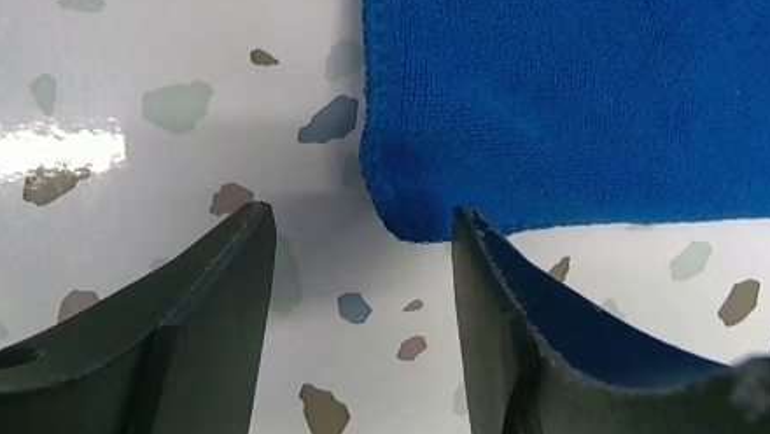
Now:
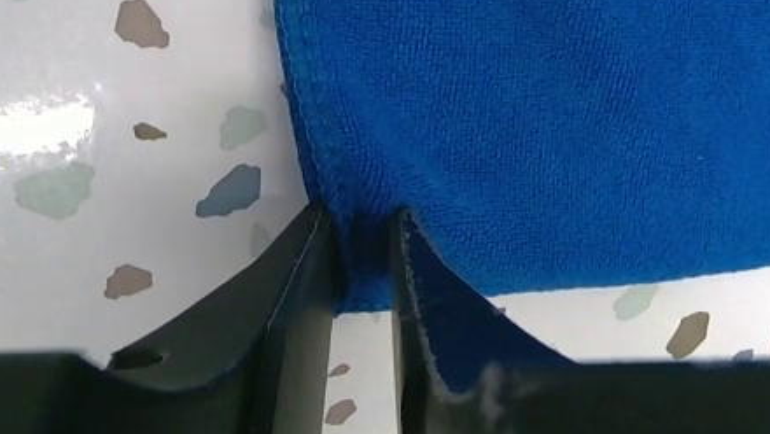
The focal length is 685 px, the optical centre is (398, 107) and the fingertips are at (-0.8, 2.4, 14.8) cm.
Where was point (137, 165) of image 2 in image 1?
[250, 88]
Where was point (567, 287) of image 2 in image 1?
[616, 219]
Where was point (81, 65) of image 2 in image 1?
out of view
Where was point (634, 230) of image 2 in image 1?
[680, 164]
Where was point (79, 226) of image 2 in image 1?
[194, 143]
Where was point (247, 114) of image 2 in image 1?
[350, 48]
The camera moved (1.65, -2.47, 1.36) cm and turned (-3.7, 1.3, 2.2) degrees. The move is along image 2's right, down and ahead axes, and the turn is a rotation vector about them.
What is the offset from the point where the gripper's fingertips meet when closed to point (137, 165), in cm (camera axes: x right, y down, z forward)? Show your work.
Match in image 1: (250, 88)
Lens distortion: small
With the camera's turn undone = (250, 88) rotated by (3.7, -1.3, -2.2) degrees = (232, 49)
Disparity in y = 49 - 165 = -116 px
Pixels from centre = 49 - 107 = -58 px
Depth = (focal length * move down - pixels from centre * move ahead) / disparity = (685 * (-2.47) - (-58) * 1.36) / (-116) = (-1691.95 - (-78.88)) / (-116) = -1613.07 / (-116) = 13.9 cm
Right of the camera = (x - centre x) * depth / focal length = (137 - 398) * 13.9 / 685 = -5.3 cm
Down from the camera = (y - centre y) * depth / focal length = (165 - 107) * 13.9 / 685 = 1.2 cm
Offset = (right, down, depth) - fingertips = (-5.3, 1.2, 13.9) - (-0.8, 2.4, 14.8) = (-4.5, -1.2, -0.9) cm
If I closed now, would that point be between the fingertips? maybe
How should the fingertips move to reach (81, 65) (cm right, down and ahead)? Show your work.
Match in image 1: out of view, so can't triangulate
Estimated depth: about 13.1 cm
Right of the camera = (x - centre x) * depth / focal length = (81 - 398) * 13.1 / 685 = -6.1 cm
Down from the camera = (y - centre y) * depth / focal length = (65 - 107) * 13.1 / 685 = -0.8 cm
Offset = (right, down, depth) - fingertips = (-6.1, -0.8, 13.1) - (-0.8, 2.4, 14.8) = (-5.3, -3.2, -1.7) cm
If I closed now, would that point be between the fingertips? no
